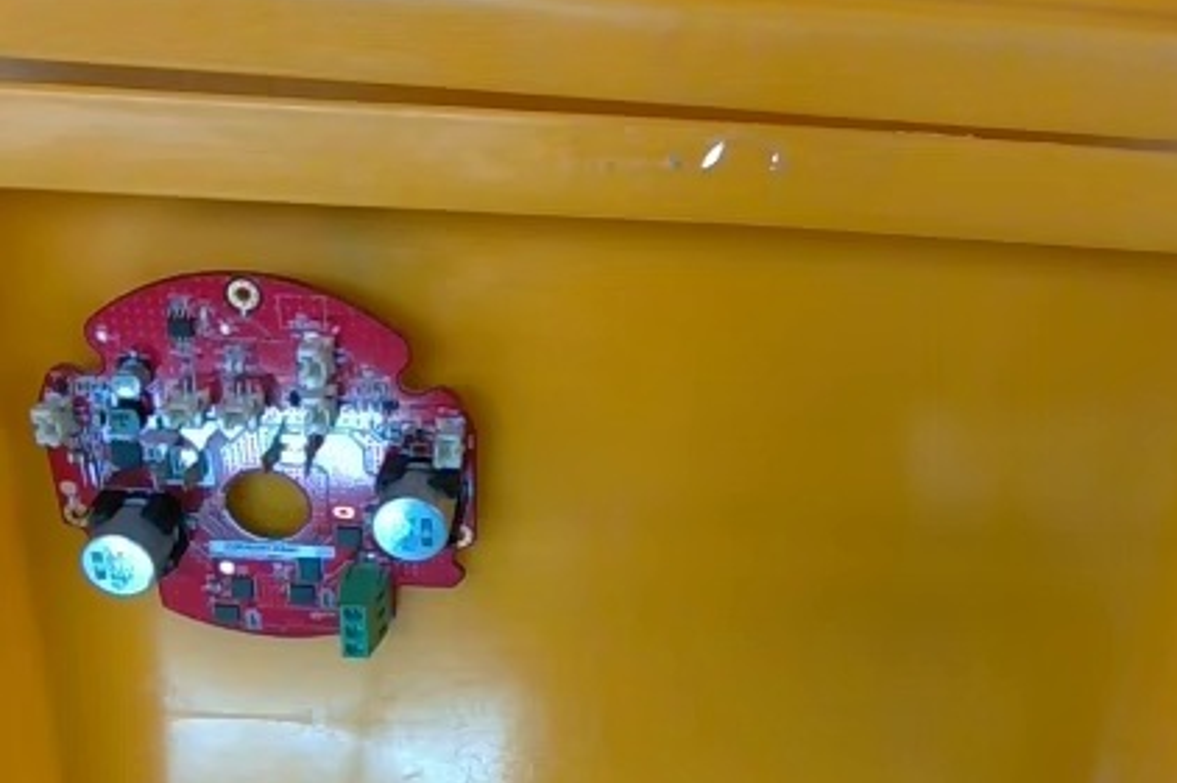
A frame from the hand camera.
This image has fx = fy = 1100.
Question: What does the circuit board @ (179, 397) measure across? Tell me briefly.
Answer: In reality, the circuit board @ (179, 397) is 9.0 centimetres wide.

